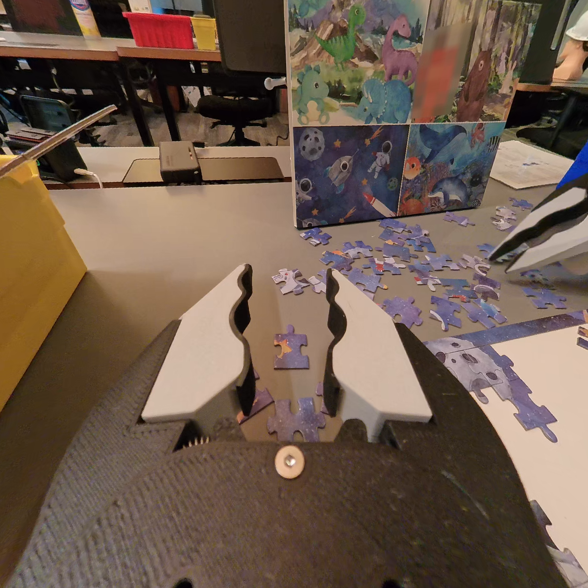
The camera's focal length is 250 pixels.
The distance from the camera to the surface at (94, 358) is 7.4 inches.
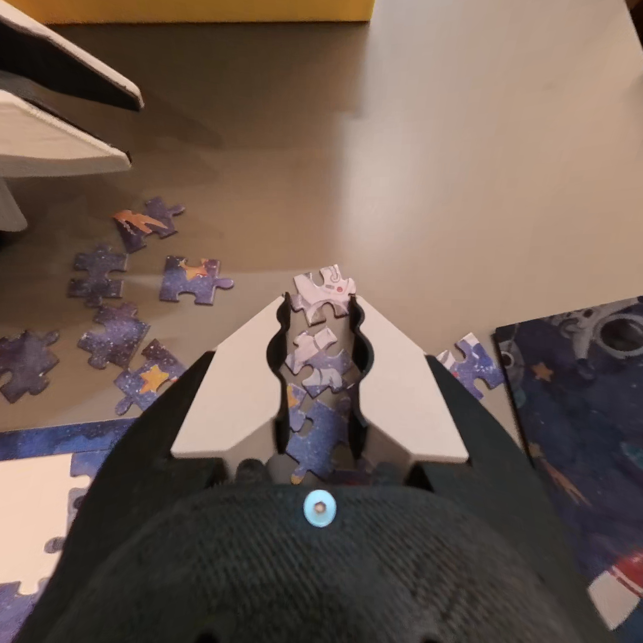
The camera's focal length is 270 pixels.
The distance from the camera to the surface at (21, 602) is 5.0 inches.
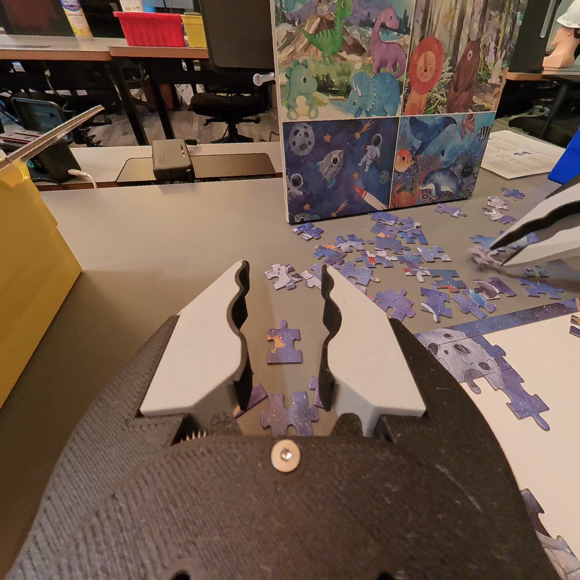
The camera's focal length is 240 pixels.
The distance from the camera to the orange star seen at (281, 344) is 7.9 inches.
